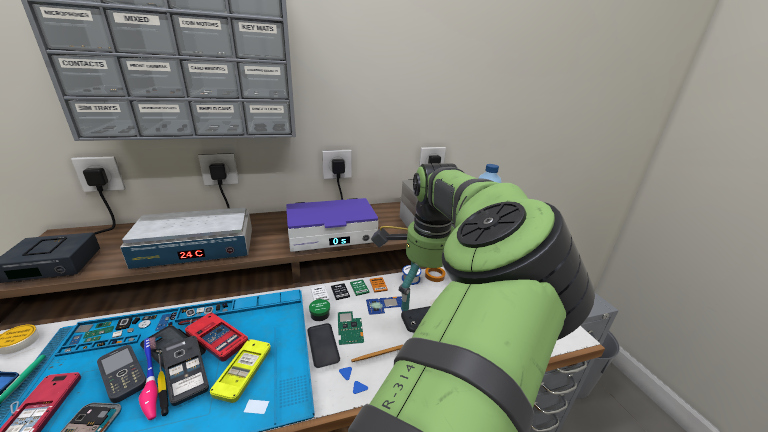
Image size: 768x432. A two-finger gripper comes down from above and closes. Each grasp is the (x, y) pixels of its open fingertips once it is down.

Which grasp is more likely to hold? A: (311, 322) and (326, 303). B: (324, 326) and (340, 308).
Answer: A

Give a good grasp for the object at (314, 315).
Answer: [[305, 314], [334, 311]]

